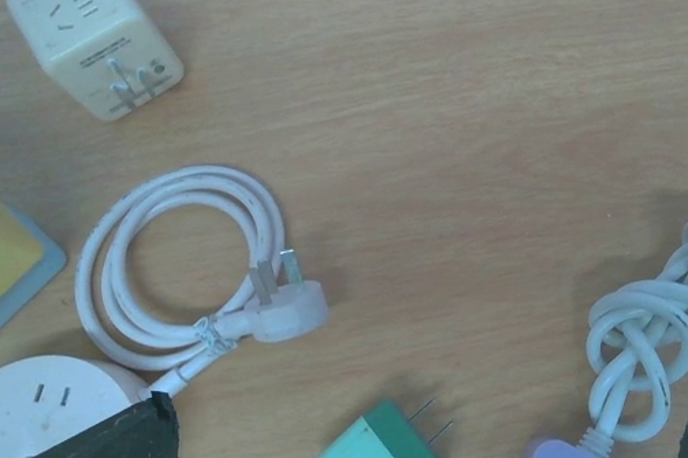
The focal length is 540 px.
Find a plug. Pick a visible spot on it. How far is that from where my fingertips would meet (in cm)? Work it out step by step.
Where the fingertips would meet: at (426, 436), depth ~ 9.5 cm
Plug: at (90, 37), depth ~ 26.3 cm
Forward = object depth - fingertip depth = 26.3 - 9.5 = 16.8 cm
Right of the fingertips ~ -16.5 cm
Down from the fingertips ~ -13.7 cm
Distance = sqrt(forward**2 + right**2 + down**2) = sqrt(16.8**2 + (-16.5)**2 + (-13.7)**2) = 27.2 cm
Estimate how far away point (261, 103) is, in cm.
31.1
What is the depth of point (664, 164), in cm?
28.6
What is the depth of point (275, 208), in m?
0.281
